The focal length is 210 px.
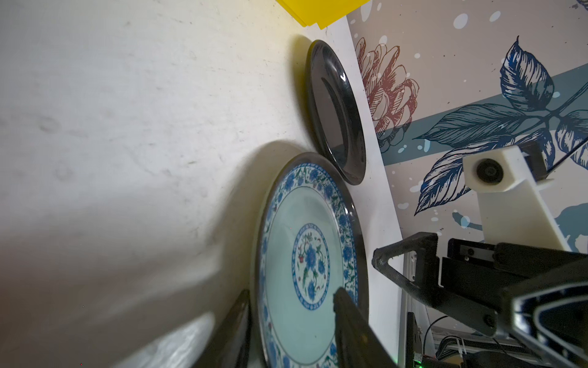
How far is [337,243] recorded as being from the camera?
7.48 inches

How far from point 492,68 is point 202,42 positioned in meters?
0.548

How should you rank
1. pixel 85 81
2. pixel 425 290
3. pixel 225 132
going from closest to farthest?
1. pixel 85 81
2. pixel 225 132
3. pixel 425 290

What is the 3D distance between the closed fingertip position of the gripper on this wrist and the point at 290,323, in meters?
0.034

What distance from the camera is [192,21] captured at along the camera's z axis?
0.103 metres

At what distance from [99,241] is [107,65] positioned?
0.054m

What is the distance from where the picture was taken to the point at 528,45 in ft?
1.223

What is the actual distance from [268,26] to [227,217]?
147 millimetres

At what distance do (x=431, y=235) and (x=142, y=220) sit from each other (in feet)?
0.786

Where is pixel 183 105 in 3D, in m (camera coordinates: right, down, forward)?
(-0.047, -0.030, 0.090)

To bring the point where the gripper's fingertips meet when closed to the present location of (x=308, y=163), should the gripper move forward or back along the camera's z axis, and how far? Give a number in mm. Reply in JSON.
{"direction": "forward", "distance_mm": 53}

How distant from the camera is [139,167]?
0.236ft

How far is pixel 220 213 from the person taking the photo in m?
0.097

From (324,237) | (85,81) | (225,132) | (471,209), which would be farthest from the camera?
(471,209)

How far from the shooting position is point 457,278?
7.63 inches

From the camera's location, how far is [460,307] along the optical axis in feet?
0.589

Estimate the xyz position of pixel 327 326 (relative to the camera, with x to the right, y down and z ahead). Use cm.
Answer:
(2.5, 10.0, 15.1)

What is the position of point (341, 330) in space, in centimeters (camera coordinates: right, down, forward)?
(2.1, 5.9, 8.6)

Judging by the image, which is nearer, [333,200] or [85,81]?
[85,81]

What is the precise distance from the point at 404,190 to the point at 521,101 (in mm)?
271

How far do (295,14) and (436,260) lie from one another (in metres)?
0.272

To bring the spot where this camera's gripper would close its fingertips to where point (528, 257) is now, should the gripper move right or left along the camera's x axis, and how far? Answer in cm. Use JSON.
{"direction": "right", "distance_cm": 17.0}

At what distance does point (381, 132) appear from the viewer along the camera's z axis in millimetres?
543

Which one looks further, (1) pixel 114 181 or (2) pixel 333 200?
(2) pixel 333 200

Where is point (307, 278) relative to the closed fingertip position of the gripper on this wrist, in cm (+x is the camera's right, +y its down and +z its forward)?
(1.0, 1.2, 4.6)

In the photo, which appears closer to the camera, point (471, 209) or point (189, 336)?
point (189, 336)

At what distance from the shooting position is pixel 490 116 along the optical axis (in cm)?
42.4
